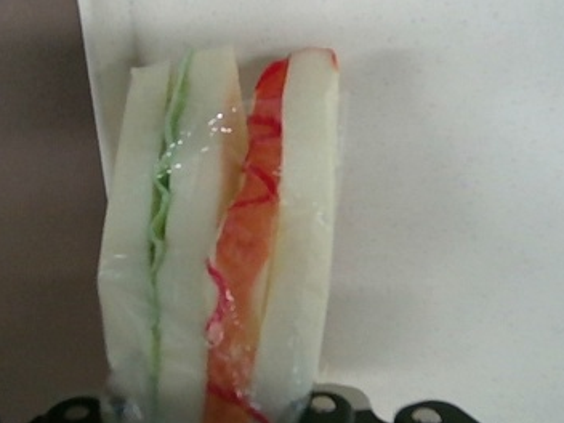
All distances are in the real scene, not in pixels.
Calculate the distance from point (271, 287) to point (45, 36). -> 0.116 m
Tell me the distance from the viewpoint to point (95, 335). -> Its depth is about 0.220 m.
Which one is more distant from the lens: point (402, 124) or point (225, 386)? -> The farther one is point (402, 124).
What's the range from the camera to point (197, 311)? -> 0.115 m, roughly.
